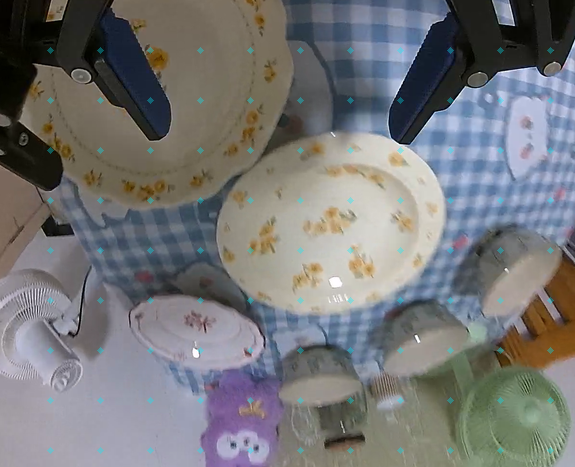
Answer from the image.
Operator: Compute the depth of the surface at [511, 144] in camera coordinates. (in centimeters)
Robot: Roughly 23.2 cm.
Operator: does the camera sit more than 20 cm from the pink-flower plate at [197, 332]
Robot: Yes
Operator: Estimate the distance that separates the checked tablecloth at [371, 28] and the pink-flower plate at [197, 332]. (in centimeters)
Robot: That's roughly 40.1 cm.
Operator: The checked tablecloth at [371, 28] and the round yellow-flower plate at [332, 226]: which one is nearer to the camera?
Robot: The checked tablecloth is closer.
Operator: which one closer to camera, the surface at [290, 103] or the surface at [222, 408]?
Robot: The surface at [290, 103] is the nearer one.
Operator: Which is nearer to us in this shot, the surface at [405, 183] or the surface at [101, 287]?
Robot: The surface at [405, 183], by the look of it.
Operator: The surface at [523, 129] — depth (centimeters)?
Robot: The surface at [523, 129] sits about 22.1 cm away.
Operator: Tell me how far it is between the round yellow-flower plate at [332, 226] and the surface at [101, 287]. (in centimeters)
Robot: About 84.7 cm apart.
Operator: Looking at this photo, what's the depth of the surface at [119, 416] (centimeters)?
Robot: Its depth is about 49.4 cm.
